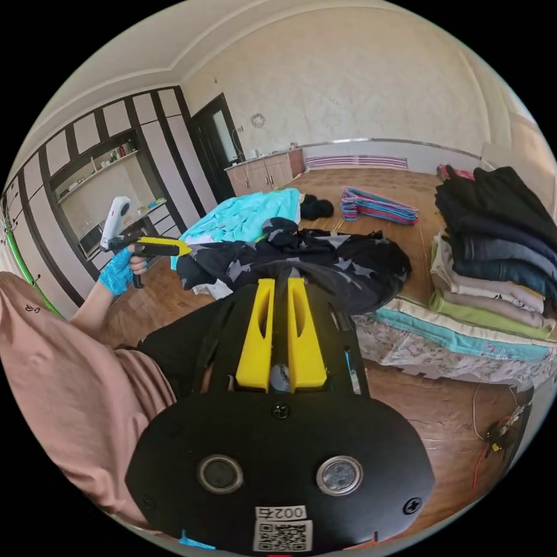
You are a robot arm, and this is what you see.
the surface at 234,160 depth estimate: 2999 millimetres
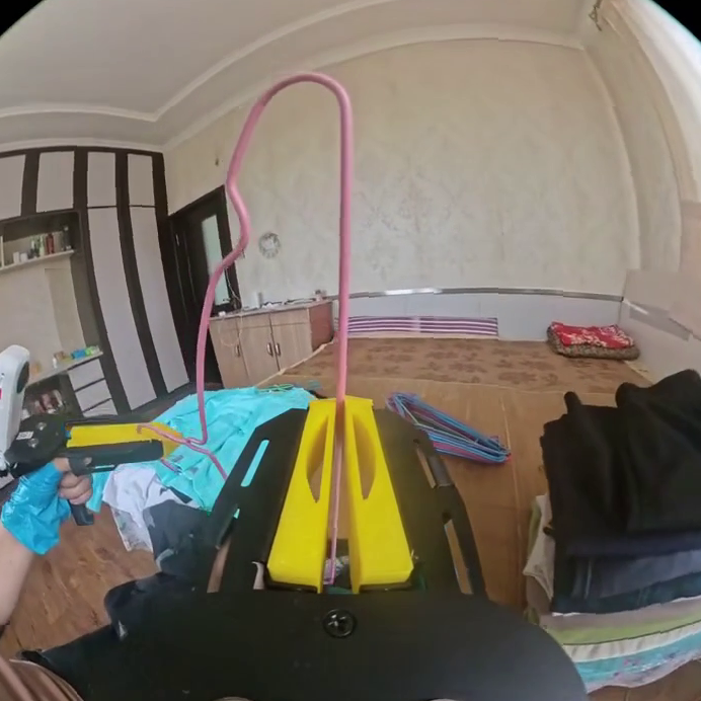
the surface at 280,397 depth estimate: 1036 millimetres
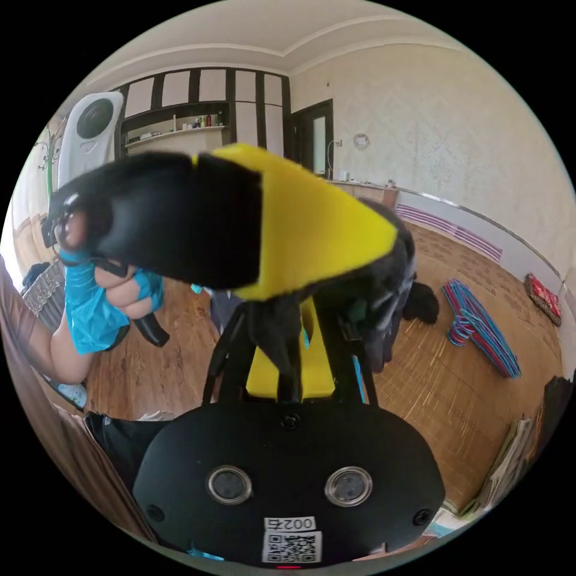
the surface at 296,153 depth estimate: 2911 millimetres
